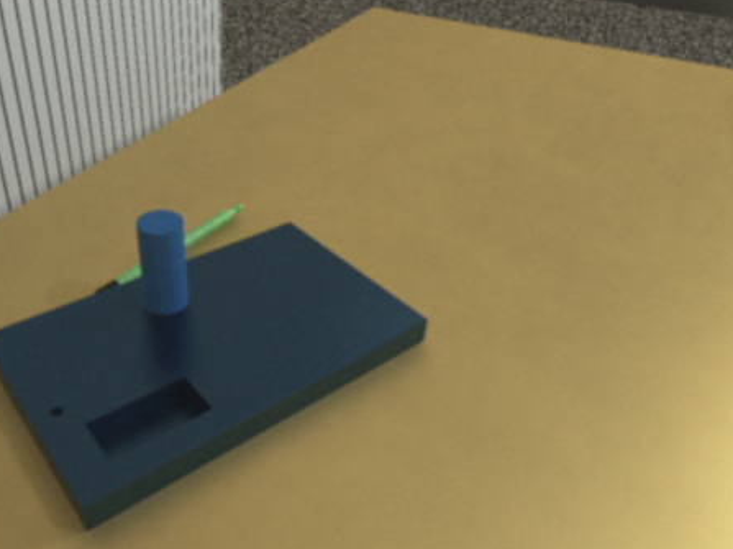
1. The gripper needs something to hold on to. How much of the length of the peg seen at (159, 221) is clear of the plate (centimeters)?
5.5
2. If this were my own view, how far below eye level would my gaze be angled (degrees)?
35
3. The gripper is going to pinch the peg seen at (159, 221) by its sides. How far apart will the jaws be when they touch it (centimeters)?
2.6
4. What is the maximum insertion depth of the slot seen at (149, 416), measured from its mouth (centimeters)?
1.4
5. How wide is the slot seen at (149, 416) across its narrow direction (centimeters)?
2.7
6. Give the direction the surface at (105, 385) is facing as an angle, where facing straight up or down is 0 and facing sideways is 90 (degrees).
0
